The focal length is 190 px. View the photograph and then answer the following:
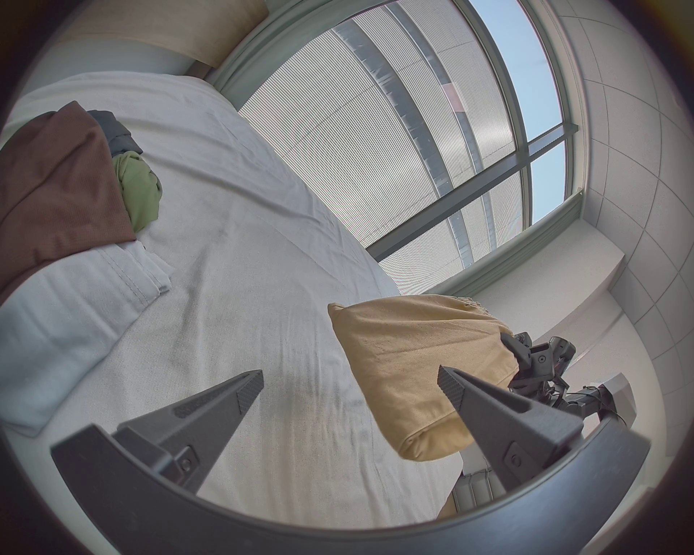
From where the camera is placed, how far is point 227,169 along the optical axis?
39.0cm

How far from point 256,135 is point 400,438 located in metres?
1.122

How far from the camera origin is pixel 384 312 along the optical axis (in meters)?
0.204

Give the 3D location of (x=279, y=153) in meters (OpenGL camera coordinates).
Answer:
(-0.392, 0.734, -0.933)

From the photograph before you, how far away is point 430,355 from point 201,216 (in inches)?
15.48

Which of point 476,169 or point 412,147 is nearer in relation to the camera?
point 412,147

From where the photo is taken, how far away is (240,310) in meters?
0.258

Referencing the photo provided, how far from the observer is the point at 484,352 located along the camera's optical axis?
0.157 m

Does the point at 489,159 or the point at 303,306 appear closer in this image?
the point at 303,306

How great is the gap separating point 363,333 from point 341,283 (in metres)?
0.457

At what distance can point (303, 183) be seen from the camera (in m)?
0.945

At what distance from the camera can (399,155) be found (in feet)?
3.470

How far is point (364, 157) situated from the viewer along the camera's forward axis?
40.86 inches

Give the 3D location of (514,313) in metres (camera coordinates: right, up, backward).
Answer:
(1.724, -0.355, -1.516)

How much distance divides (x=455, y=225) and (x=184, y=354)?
5.671 ft

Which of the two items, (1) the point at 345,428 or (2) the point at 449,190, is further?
(2) the point at 449,190

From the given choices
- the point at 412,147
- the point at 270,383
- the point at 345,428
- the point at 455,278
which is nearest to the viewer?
the point at 270,383

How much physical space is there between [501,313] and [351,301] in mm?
1896

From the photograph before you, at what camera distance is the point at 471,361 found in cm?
14.7

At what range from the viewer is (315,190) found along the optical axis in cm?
113.6

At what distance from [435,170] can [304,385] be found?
1468mm

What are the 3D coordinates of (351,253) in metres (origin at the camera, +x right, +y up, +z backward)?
(0.026, 0.129, -0.958)

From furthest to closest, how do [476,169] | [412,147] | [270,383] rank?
1. [476,169]
2. [412,147]
3. [270,383]
